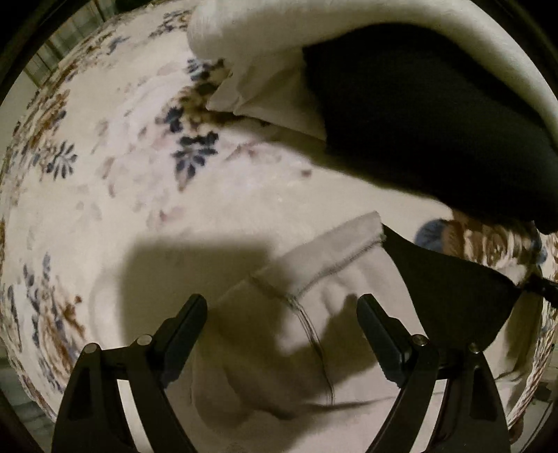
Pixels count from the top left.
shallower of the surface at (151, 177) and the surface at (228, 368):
The surface at (228, 368).
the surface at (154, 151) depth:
15 centimeters.
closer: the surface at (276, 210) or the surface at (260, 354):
The surface at (260, 354).
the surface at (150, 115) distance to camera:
16 centimeters.
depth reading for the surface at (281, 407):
10 centimeters.
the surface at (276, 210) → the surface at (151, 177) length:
11 centimeters.
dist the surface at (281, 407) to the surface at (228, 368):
4 centimeters.
